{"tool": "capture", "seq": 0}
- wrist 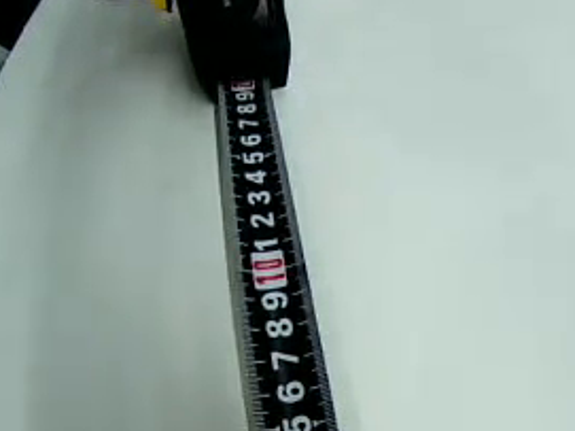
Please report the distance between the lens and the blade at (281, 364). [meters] 0.122 m
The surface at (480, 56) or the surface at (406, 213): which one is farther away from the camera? the surface at (480, 56)
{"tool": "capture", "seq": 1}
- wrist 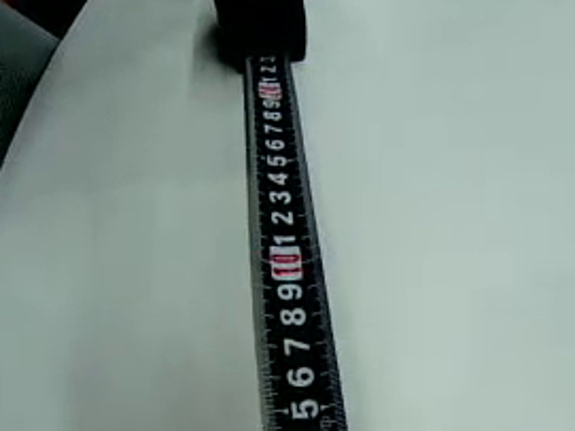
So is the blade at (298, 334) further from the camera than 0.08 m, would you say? yes
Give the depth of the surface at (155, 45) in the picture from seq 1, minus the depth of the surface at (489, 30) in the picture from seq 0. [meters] 0.064 m
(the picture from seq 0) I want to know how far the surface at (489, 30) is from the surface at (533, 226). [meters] 0.134 m
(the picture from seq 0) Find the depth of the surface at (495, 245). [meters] 0.150 m
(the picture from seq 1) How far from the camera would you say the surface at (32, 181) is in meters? 0.234 m
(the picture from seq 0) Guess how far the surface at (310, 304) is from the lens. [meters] 0.133 m
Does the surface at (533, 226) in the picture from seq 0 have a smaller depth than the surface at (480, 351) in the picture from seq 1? no
